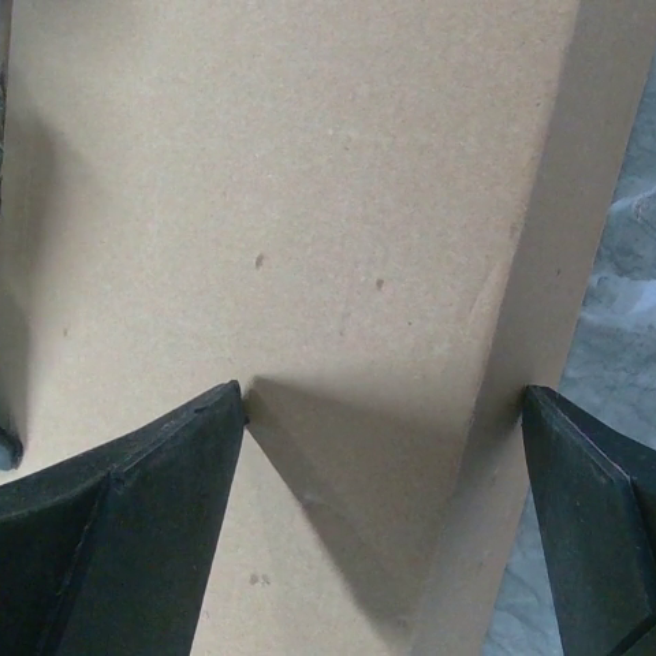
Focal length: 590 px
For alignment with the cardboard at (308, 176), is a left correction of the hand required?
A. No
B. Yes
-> B
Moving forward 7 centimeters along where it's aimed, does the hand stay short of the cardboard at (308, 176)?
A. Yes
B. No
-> B
